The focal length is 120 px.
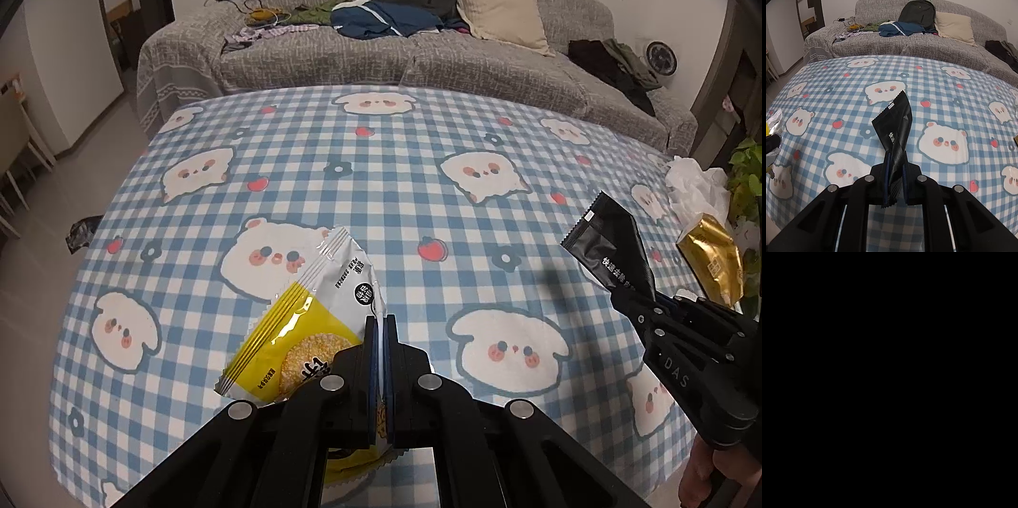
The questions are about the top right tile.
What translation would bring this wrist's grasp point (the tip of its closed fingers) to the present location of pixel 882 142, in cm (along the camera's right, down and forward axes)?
(-1.7, -1.8, 0.9)

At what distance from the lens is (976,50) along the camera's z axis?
2.308 feet

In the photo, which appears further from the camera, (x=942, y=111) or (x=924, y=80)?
(x=924, y=80)

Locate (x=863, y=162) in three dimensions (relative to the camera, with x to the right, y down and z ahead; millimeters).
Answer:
(-47, 59, 182)

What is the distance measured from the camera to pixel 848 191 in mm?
67

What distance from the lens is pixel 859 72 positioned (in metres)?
0.328

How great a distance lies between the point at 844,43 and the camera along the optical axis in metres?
0.721

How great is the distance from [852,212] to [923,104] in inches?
9.41

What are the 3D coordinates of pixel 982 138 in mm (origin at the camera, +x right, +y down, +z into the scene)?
(189, 25, 197)

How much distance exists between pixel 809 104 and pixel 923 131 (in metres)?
0.296

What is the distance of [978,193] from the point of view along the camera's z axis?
0.139 m

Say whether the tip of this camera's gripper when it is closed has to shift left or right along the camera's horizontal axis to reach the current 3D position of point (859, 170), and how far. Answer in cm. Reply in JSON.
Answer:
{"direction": "left", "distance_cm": 5.8}

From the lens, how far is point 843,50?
749 millimetres

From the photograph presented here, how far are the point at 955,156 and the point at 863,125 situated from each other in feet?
0.581

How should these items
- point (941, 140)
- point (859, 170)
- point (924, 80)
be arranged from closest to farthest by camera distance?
point (859, 170), point (941, 140), point (924, 80)

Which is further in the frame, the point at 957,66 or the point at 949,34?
the point at 949,34

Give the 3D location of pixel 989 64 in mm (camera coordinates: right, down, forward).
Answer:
(765, -492, 608)

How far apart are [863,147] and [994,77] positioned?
1.874ft

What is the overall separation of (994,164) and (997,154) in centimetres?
2.8

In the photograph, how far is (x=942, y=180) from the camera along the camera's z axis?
0.161m

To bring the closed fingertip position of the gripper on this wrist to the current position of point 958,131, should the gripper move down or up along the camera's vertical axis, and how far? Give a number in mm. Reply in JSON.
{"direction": "up", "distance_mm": 26}

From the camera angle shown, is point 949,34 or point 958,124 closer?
point 958,124

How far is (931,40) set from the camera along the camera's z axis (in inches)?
26.92

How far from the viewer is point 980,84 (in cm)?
30.3

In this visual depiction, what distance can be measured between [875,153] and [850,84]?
0.679 feet

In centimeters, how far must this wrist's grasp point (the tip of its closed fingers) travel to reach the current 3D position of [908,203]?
6.9

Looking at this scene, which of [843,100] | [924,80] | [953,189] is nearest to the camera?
[953,189]
